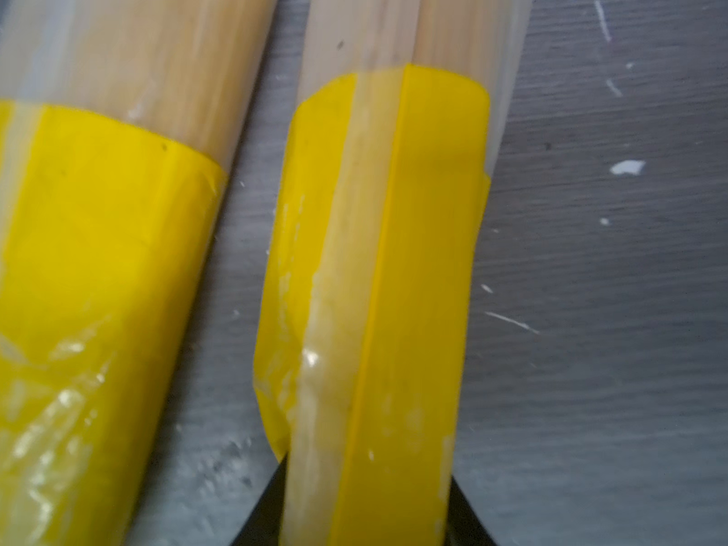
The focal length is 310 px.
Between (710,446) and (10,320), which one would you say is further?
(710,446)

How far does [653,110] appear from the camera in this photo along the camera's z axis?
12.1cm

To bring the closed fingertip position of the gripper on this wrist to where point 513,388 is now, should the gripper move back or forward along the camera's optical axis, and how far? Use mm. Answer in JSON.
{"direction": "forward", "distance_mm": 18}

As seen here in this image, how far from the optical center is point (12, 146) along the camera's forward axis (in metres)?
0.088

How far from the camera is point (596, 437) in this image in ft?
0.364

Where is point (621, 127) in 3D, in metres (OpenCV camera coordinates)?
(0.101, -0.053, 0.120)

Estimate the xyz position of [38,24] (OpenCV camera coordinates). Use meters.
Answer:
(-0.101, -0.073, 0.095)

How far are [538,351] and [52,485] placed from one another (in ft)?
0.506

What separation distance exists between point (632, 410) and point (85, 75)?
0.686ft

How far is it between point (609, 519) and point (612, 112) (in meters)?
0.142

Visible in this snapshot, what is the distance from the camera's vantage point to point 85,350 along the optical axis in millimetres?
84

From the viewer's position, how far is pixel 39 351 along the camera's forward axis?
8.2 cm

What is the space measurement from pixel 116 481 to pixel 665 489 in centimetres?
18.4

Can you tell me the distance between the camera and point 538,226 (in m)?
0.117

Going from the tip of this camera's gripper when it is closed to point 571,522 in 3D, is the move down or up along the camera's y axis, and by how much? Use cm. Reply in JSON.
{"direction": "down", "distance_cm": 3.2}

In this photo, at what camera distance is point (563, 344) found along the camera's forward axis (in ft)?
0.372

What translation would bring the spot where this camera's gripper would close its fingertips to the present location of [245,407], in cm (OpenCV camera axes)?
(-4.0, -0.7, 1.3)

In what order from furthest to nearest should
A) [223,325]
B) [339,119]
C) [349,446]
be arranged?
[223,325]
[339,119]
[349,446]

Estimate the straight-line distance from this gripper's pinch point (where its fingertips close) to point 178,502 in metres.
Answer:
0.066

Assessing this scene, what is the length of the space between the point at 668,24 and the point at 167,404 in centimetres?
23.5

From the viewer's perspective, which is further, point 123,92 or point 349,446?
point 123,92

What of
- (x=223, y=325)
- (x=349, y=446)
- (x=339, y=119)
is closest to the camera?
(x=349, y=446)

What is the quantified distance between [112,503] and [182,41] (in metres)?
0.131

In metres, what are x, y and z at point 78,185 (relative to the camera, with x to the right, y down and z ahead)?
(-0.082, -0.023, 0.087)

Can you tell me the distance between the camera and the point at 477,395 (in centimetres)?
11.1

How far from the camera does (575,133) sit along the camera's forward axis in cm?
12.0
